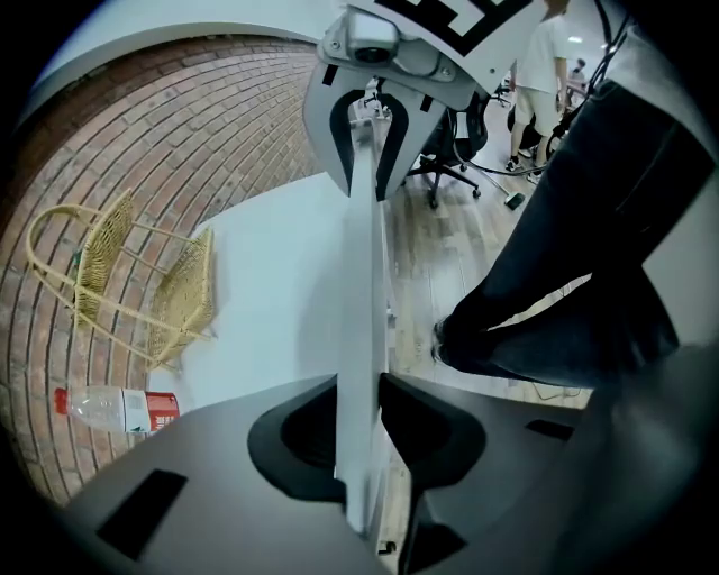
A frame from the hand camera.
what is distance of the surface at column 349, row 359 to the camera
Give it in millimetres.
94

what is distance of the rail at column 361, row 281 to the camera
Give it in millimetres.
106

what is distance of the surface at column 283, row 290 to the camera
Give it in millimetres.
216

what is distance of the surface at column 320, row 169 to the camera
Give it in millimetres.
1298

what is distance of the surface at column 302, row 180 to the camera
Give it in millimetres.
313

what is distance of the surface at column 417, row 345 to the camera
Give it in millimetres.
813

